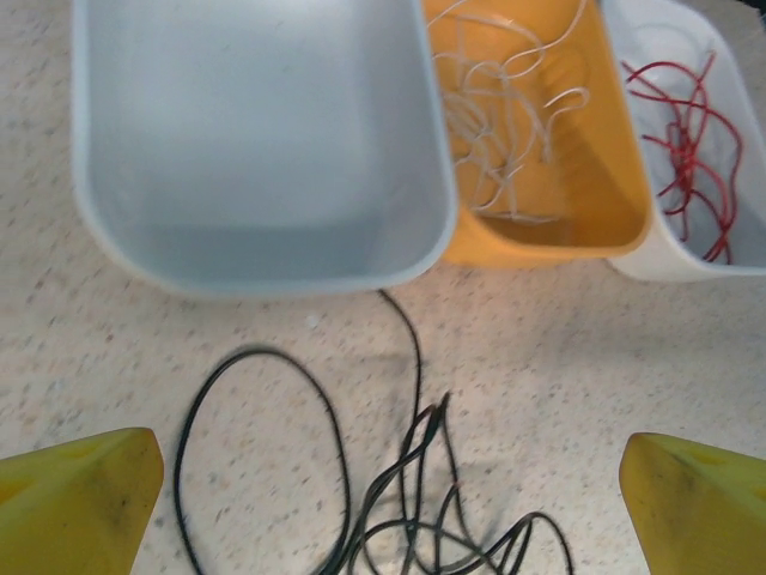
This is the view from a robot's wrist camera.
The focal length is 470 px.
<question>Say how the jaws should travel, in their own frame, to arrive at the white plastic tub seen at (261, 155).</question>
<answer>Left 7.5 centimeters / up 1.9 centimeters / forward 20.2 centimeters</answer>
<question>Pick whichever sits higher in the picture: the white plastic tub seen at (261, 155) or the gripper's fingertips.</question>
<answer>The white plastic tub seen at (261, 155)</answer>
